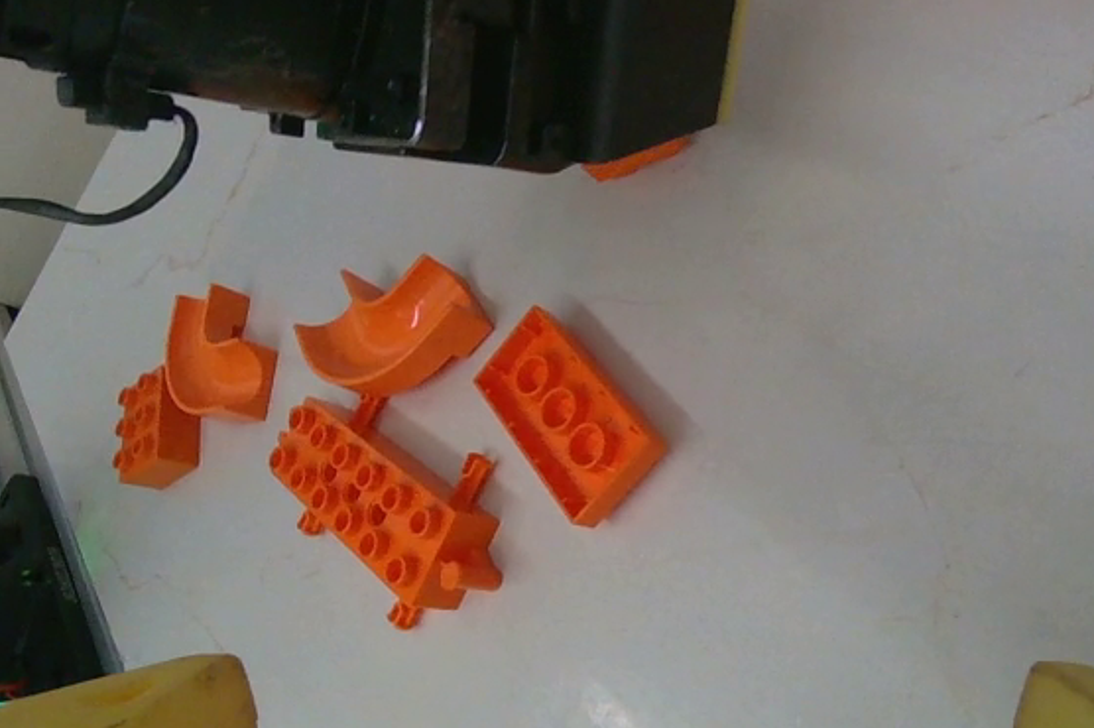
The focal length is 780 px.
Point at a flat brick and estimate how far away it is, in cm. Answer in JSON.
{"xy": [569, 416], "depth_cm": 21.7}
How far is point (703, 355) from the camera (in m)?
0.213
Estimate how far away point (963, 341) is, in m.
0.175
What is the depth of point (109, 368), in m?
0.428
